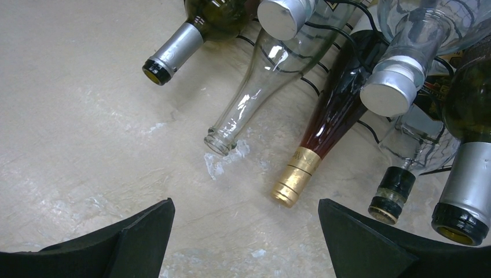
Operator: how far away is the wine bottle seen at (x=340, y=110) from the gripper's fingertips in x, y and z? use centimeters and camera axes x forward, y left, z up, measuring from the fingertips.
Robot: (13.0, -10.2, 7.1)
